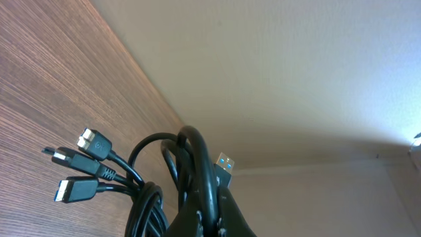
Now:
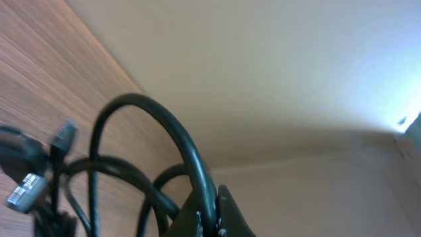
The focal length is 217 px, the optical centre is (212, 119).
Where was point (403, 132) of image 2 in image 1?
[418, 145]
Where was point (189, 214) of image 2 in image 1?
on the gripper
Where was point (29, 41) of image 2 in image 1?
[60, 43]
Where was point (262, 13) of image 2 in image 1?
[284, 22]
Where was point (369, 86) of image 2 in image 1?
[387, 98]
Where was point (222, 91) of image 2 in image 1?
[237, 96]
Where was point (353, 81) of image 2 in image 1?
[371, 92]
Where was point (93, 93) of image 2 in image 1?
[114, 93]
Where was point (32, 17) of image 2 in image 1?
[63, 20]
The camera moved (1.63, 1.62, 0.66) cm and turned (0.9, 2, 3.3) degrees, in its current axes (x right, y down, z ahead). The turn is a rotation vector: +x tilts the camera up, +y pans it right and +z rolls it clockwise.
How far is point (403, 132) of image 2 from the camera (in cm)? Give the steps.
In image 1: (418, 145)
Lens distortion: small
With the camera's turn undone = (418, 145) rotated by (-0.9, -2, -3.3) degrees = (406, 136)
Shift in y = 136 - 132 = 4 px, too small to triangulate
Depth by eye: about 74.9 cm
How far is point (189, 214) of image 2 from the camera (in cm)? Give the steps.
In image 1: it moves with the camera, so can't triangulate
Depth by eye: about 6.6 cm
